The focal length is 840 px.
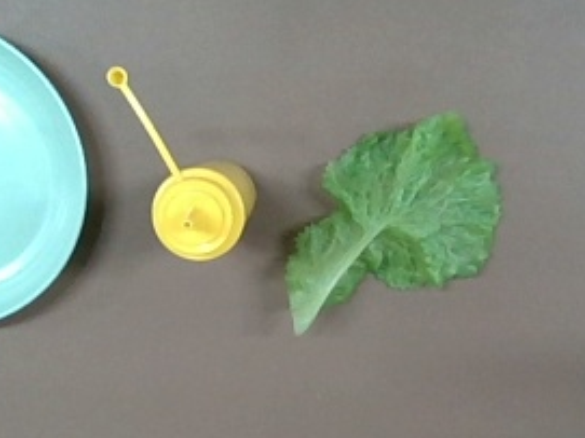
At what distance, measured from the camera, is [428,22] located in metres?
0.565

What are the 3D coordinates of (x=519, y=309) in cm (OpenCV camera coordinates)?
(16.0, 6.4, 58.1)

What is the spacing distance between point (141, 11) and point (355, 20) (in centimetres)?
13.8

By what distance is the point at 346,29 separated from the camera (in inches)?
22.28

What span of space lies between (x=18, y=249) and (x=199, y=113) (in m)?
0.153

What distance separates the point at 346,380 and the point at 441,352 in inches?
2.77

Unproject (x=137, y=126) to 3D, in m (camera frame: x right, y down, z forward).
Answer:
(-0.103, -0.059, 0.572)

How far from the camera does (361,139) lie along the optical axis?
0.572 m

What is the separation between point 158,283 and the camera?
1.907 ft

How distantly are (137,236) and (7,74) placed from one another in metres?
0.130

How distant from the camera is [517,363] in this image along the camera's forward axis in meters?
0.584

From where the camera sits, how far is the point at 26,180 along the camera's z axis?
0.571 meters

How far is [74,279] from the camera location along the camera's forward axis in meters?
0.581

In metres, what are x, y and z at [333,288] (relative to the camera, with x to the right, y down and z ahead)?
(0.028, 0.048, 0.566)

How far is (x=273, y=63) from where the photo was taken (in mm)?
568

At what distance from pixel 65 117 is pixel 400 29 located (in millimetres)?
222

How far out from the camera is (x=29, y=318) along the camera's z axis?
0.584 meters
